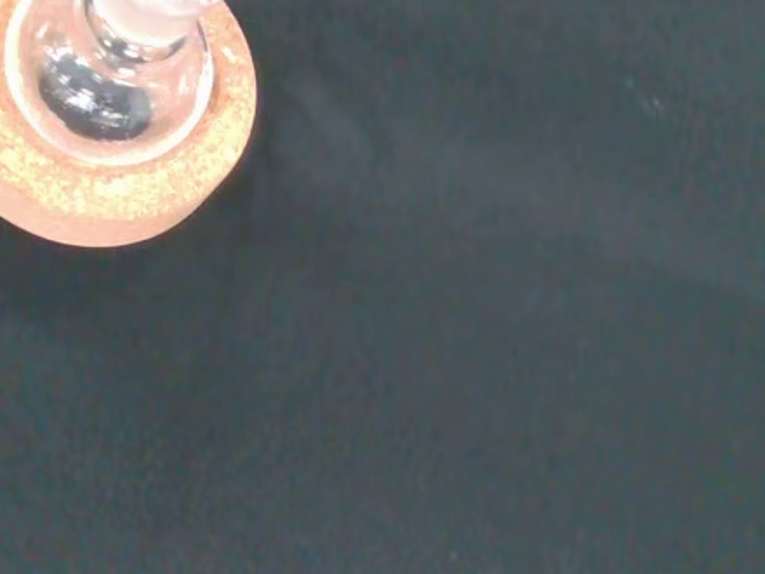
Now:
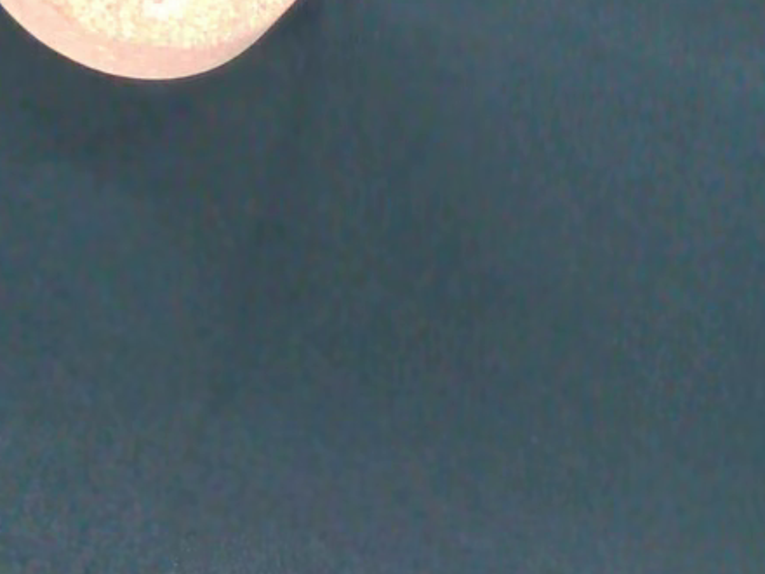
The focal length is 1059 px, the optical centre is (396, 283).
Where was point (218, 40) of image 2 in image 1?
[158, 212]
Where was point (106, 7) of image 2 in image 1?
[62, 189]
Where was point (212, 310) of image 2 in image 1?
[156, 446]
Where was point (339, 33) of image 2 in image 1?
[266, 201]
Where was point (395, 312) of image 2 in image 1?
[321, 442]
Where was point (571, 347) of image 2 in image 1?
[482, 469]
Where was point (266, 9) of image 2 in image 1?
[200, 185]
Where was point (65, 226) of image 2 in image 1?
[23, 376]
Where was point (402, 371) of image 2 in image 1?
[329, 496]
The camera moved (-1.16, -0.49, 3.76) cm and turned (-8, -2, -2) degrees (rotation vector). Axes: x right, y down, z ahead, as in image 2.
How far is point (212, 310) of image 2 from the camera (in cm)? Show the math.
Match in image 1: (156, 446)
Lens distortion: small
With the camera's turn undone = (156, 446) rotated by (8, 2, 2) degrees = (194, 289)
Disparity in y = 289 - 310 = -21 px
Pixels from centre = 289 - 283 = 6 px
Depth = (focal length * move down - pixels from centre * move ahead) / disparity = (1059 * (-0.49) - 6 * 3.76) / (-21) = (-518.91 - 22.56) / (-21) = -541.47 / (-21) = 25.8 cm
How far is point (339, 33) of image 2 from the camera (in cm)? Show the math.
Match in image 1: (266, 201)
Lens distortion: small
With the camera's turn undone = (266, 201) rotated by (8, 2, 2) degrees = (307, 46)
Disparity in x = 307 - 339 = -32 px
Pixels from centre = 307 - 396 = -89 px
Depth = (focal length * move right - pixels from centre * move ahead) / disparity = (1059 * (-1.16) - (-89) * 3.76) / (-32) = (-1228.44 - (-334.64)) / (-32) = -893.8 / (-32) = 27.9 cm
